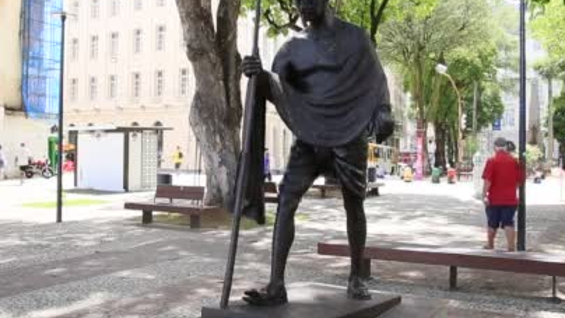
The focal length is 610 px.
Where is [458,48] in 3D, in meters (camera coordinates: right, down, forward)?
(10.83, -6.82, 38.11)

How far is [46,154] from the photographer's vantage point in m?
33.0

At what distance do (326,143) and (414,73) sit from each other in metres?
37.5

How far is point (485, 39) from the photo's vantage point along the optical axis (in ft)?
128

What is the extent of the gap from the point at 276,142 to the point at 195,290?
42224mm

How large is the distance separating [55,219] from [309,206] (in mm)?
6947

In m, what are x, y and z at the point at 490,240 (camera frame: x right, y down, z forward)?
(3.09, 1.21, 9.21)

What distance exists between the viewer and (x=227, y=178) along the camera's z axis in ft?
41.5

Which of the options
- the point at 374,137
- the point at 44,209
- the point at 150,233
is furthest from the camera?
the point at 44,209

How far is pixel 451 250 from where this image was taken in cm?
706

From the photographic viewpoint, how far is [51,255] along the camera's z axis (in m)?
8.86

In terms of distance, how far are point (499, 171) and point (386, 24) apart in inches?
1210

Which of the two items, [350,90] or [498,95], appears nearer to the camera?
[350,90]

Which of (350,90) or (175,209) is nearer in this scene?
(350,90)

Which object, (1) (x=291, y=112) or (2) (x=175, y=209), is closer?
(1) (x=291, y=112)

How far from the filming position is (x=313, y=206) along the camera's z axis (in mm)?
17311

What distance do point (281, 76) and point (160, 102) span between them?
45.2 meters

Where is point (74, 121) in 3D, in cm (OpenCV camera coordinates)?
(-1791, -326, 5250)

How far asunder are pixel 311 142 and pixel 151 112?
4578cm

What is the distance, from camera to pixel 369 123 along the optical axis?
3.53 meters

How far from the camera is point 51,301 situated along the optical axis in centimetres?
603

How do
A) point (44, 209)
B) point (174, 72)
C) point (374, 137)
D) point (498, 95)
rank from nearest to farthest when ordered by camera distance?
1. point (374, 137)
2. point (44, 209)
3. point (174, 72)
4. point (498, 95)

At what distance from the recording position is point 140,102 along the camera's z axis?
48.7m
